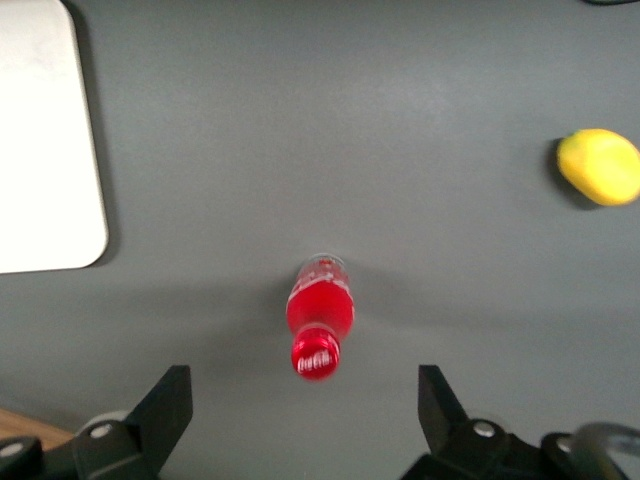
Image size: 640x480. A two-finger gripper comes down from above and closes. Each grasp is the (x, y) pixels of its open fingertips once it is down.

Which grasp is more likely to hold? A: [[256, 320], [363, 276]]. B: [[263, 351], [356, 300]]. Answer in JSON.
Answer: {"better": "B", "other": "misses"}

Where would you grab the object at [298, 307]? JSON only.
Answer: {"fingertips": [[262, 346], [367, 316]]}

